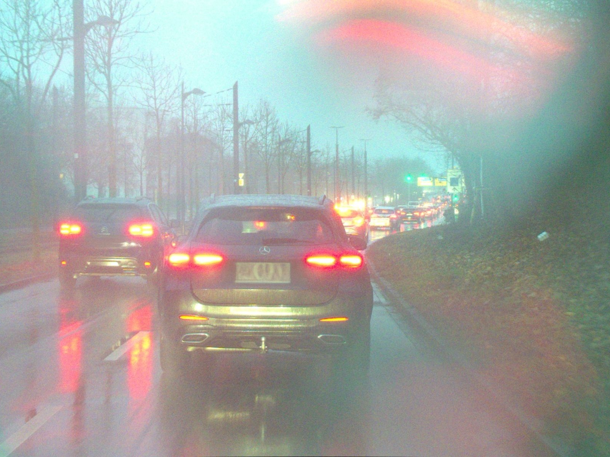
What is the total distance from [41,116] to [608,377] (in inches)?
864

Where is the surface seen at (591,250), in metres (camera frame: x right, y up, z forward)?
(3.95, -0.30, 18.05)

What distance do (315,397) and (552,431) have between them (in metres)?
2.61

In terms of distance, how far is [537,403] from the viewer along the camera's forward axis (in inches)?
365

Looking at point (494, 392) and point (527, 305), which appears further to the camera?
point (527, 305)

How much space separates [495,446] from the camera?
8.59 metres

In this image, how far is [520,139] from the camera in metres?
35.5

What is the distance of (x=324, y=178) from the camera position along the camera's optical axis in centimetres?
1048

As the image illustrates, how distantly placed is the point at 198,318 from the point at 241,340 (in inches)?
15.3

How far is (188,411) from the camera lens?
10.3 m

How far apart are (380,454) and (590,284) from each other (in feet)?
19.2

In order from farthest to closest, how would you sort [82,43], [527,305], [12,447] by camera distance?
[82,43] → [527,305] → [12,447]

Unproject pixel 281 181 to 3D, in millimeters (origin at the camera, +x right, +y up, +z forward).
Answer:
(-187, 378, 10494)

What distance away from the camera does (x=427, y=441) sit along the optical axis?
10.4 m

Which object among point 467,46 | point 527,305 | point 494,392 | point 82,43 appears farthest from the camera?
point 82,43

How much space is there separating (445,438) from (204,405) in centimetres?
193

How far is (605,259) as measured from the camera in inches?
664

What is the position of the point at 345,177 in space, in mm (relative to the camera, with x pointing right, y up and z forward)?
(328, 410, 10515)

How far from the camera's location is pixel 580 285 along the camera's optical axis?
15879mm

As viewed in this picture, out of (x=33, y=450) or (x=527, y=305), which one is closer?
(x=33, y=450)

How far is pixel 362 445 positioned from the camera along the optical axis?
10381 mm

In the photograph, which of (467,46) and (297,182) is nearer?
(297,182)

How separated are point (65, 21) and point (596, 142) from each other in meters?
13.5
